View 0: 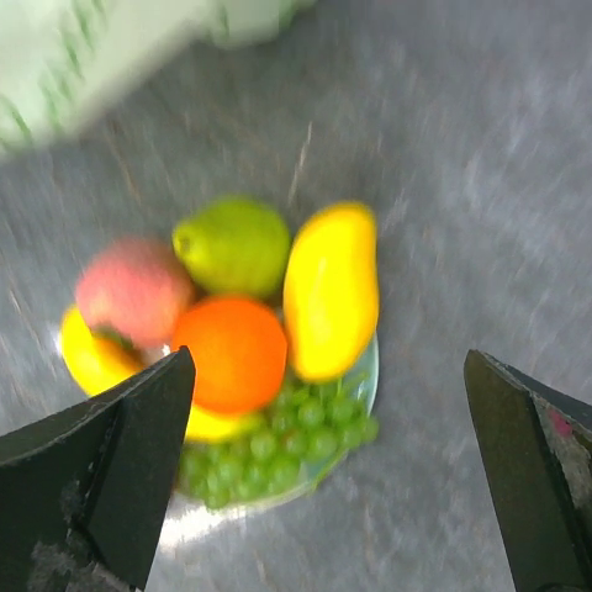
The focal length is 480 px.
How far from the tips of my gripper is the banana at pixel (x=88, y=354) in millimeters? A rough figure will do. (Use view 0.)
~235 mm
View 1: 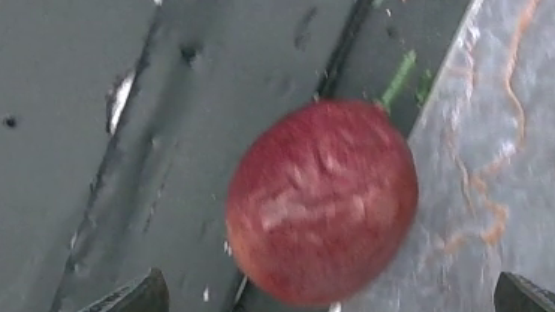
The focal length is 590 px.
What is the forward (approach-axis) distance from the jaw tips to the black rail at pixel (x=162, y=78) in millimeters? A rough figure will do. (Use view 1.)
~84 mm
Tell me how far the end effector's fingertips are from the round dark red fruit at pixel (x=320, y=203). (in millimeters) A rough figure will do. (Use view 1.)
~28 mm
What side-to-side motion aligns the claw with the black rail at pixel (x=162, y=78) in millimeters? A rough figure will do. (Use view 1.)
left: 58 mm
